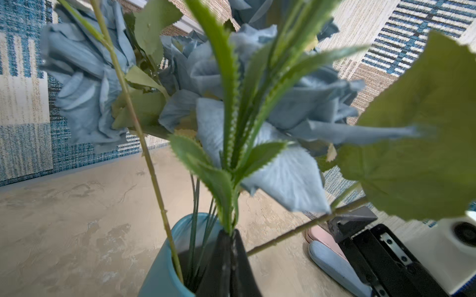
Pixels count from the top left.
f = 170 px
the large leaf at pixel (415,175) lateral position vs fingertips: 10 centimetres right
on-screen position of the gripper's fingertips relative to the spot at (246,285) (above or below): above
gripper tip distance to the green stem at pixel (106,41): 13 centimetres
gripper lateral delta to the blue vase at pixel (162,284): 5 centimetres left
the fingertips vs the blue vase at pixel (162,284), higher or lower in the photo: higher
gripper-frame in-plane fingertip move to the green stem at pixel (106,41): 7 centimetres left; 9 centimetres up
